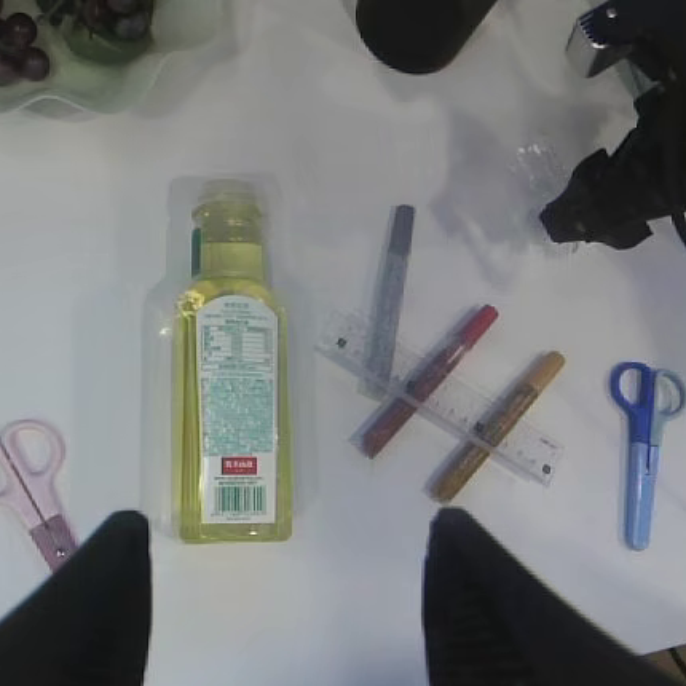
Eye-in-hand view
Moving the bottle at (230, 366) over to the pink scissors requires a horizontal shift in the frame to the left.
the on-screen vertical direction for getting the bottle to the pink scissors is down
